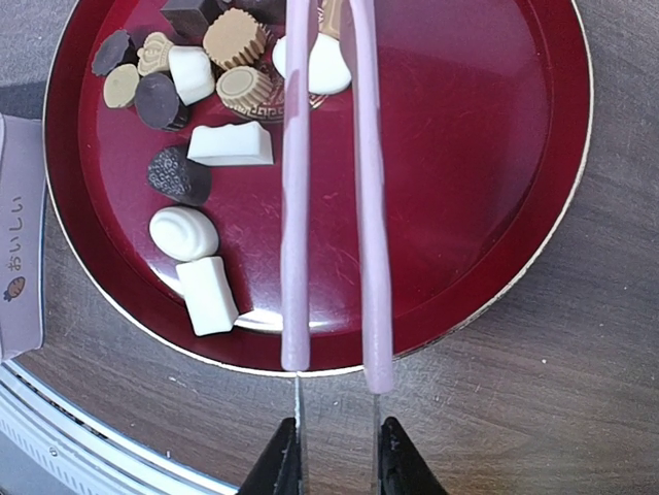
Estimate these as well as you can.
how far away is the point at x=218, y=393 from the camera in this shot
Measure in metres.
Looks like 0.184 m.
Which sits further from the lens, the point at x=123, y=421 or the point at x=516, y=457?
The point at x=123, y=421, I'd say.
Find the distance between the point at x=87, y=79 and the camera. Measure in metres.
0.172 m, roughly.
